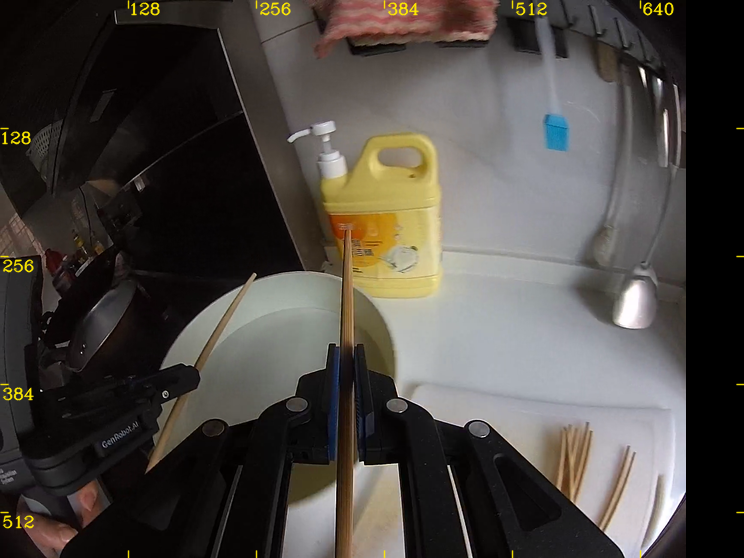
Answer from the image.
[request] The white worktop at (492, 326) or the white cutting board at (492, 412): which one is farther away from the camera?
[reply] The white worktop.
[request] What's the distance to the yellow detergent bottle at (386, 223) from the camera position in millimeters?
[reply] Roughly 288 millimetres.
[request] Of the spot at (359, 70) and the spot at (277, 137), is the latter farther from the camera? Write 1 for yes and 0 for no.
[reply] 1
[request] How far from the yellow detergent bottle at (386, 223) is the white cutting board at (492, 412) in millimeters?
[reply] Roughly 233 millimetres.
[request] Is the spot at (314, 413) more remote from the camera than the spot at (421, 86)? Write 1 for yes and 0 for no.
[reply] 0
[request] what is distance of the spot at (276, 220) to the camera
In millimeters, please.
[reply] Roughly 355 millimetres.
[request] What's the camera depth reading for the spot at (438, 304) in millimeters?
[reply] Roughly 351 millimetres.
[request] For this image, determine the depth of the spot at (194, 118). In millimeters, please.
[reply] Roughly 266 millimetres.
